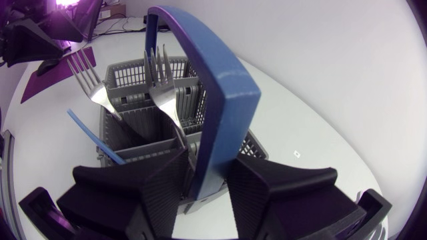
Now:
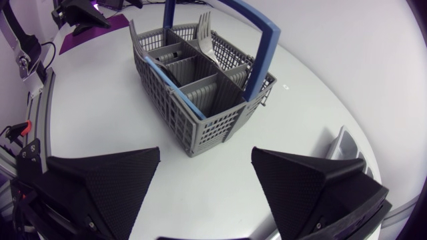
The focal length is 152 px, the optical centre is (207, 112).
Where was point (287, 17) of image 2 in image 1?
[290, 48]
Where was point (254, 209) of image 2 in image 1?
out of view
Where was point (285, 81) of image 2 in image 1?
[295, 144]
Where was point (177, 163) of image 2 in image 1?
out of view
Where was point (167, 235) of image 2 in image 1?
out of view
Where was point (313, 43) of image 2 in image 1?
[322, 80]
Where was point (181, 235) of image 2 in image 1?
out of view
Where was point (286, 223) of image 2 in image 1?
on the gripper
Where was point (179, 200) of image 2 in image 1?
out of view
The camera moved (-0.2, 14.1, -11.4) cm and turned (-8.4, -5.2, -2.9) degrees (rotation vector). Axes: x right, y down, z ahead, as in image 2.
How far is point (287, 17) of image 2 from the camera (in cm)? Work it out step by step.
Same point in image 1: (290, 48)
Lens distortion: too large to triangulate
Depth ≈ 50.2 cm
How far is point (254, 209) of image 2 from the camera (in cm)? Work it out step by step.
Same point in image 1: out of view, so can't triangulate
Depth ≈ 20.3 cm
